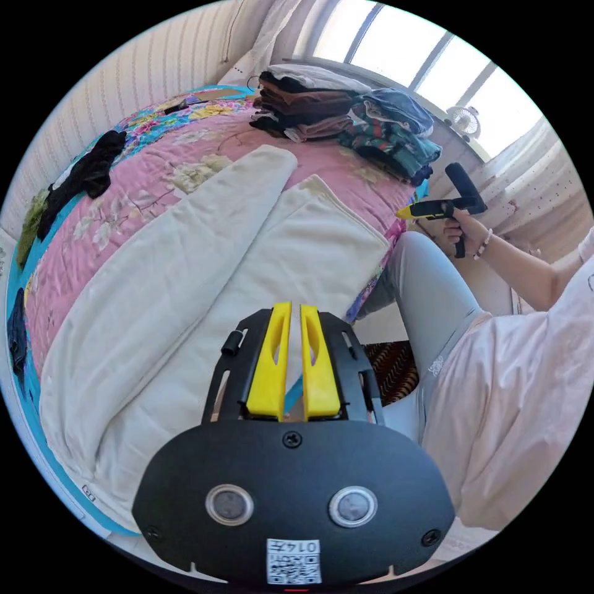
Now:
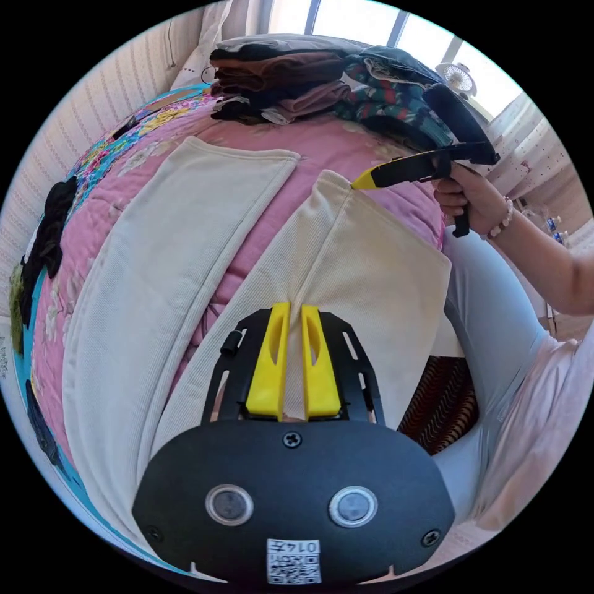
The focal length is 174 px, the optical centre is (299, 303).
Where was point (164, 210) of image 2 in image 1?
[207, 175]
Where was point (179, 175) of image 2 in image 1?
[220, 158]
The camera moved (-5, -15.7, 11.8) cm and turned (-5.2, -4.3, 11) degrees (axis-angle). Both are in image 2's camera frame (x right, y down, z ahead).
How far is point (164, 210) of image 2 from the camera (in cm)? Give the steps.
Match in image 1: (207, 175)
Lens distortion: too large to triangulate
Estimated depth ≈ 20.8 cm
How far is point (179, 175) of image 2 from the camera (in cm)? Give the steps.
Match in image 1: (220, 158)
Lens distortion: too large to triangulate
Estimated depth ≈ 22.3 cm
